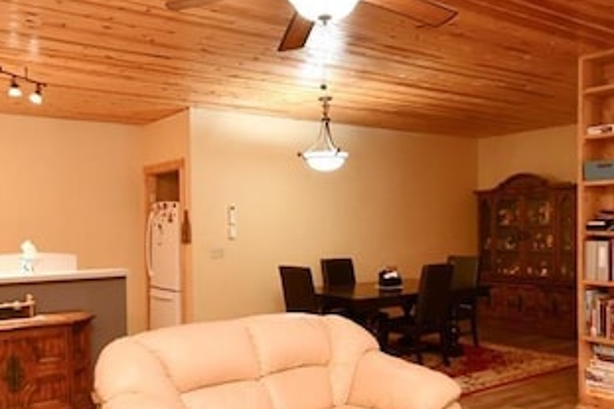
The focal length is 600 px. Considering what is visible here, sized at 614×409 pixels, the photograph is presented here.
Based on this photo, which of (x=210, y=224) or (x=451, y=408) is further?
(x=210, y=224)

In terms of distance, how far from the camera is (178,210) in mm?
6136

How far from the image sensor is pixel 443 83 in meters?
5.45

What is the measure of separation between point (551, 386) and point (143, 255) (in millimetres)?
4498

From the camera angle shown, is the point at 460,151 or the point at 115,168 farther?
the point at 460,151

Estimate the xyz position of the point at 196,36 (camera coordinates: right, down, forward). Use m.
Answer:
(-0.72, -1.08, 3.85)

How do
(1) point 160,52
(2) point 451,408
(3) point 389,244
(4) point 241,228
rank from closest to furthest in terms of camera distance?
(2) point 451,408
(1) point 160,52
(4) point 241,228
(3) point 389,244

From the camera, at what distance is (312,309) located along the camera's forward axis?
18.4 feet

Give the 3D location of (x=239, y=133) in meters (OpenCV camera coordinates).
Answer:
(-0.72, -0.75, 6.31)

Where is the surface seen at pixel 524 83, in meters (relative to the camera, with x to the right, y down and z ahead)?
(1.94, -1.07, 5.54)

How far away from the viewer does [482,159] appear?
8906 mm

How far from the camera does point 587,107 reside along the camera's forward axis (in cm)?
478

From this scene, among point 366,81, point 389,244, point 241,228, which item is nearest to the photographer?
point 366,81

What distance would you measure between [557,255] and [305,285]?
3.54 m

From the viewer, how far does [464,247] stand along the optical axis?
8.73 meters

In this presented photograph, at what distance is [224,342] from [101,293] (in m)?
2.08

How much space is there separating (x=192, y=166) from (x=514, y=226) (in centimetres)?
442

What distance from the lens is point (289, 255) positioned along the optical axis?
6662 mm

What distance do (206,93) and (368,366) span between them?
3132 mm

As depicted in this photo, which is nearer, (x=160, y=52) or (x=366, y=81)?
(x=160, y=52)

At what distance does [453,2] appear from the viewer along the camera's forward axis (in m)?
3.42

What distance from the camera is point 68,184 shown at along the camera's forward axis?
649 cm

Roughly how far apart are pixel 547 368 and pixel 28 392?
455 cm
